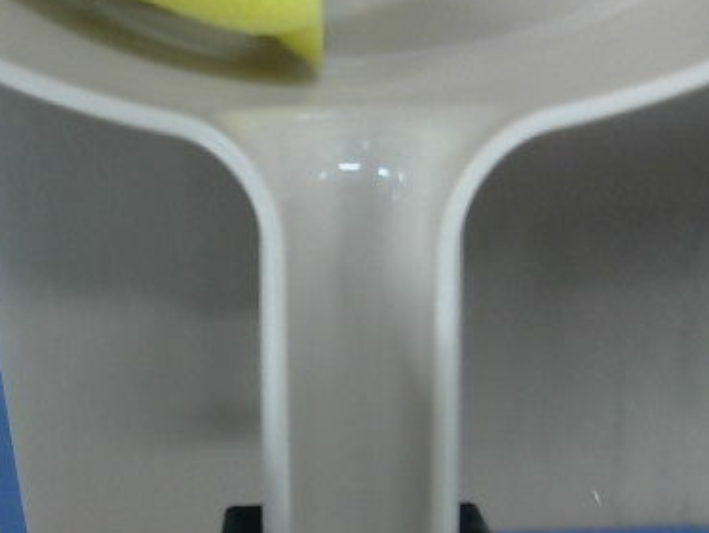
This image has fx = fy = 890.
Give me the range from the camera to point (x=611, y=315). 0.259 metres
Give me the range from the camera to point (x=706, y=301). 0.259 metres
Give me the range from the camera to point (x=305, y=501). 0.146 metres
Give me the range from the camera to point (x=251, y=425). 0.263 metres
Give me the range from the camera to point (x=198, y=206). 0.247 metres
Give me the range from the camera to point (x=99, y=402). 0.260 metres
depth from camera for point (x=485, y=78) 0.185 metres
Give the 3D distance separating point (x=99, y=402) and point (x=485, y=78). 0.149 metres
